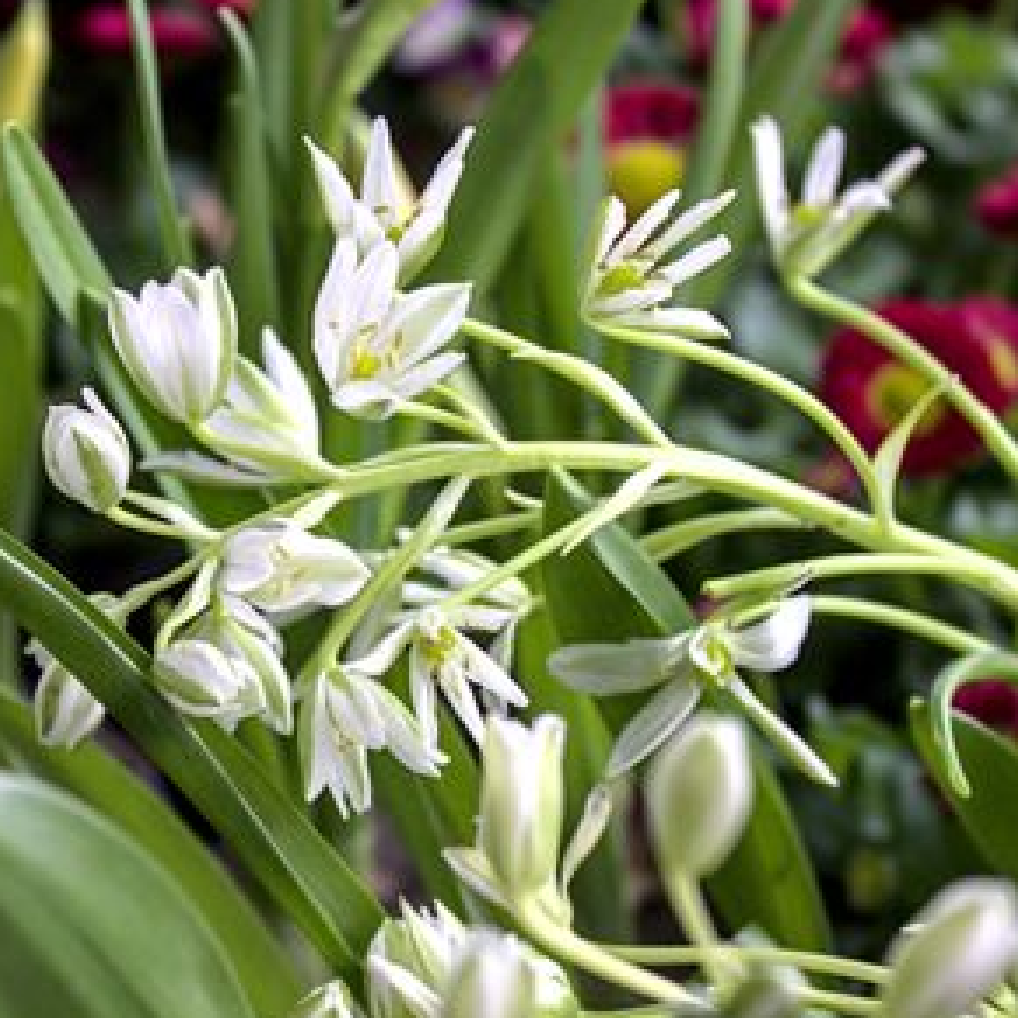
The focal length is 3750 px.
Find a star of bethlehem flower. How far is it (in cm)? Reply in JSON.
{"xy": [694, 680], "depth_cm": 54.7}
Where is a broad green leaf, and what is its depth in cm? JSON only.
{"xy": [159, 725], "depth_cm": 55.6}
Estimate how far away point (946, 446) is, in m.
0.82
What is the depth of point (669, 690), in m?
0.55
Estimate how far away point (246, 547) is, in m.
0.53
